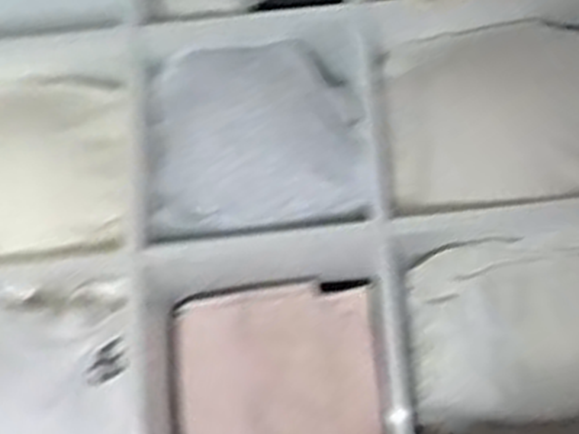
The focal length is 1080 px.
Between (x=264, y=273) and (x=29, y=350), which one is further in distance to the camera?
(x=264, y=273)

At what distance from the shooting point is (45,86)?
681mm

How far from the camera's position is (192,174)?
0.638m

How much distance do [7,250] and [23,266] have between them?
0.042ft

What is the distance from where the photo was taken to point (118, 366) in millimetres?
588

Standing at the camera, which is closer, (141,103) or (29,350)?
(29,350)

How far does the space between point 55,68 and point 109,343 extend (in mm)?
185

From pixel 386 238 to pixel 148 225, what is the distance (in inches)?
5.30

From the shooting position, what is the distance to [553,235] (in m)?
0.606

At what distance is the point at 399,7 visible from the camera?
2.068 ft

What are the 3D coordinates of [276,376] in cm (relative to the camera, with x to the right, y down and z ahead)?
(-0.7, 8.9, 61.9)

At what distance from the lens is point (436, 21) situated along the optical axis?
0.637 meters

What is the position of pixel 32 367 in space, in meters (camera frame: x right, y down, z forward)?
(-0.128, 0.076, 0.577)

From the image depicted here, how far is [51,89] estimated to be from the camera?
67.3cm

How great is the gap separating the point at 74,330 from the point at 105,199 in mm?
84

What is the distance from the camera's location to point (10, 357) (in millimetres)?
577

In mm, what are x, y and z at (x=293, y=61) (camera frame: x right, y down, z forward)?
(3, -93, 651)

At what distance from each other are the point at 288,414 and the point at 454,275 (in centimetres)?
12.1

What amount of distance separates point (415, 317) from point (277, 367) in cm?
8.4

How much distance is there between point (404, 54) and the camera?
65.1 centimetres
